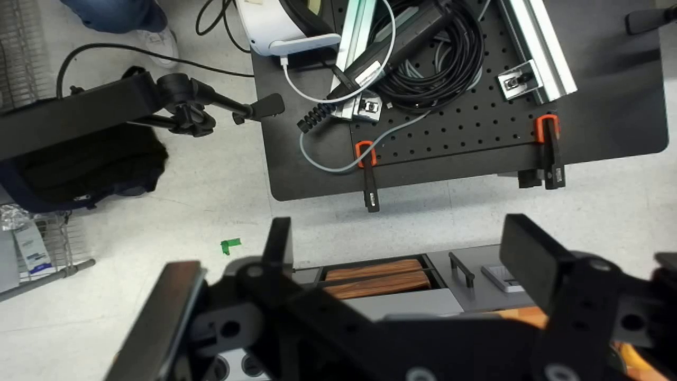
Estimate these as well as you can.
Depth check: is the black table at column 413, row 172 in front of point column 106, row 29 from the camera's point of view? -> yes
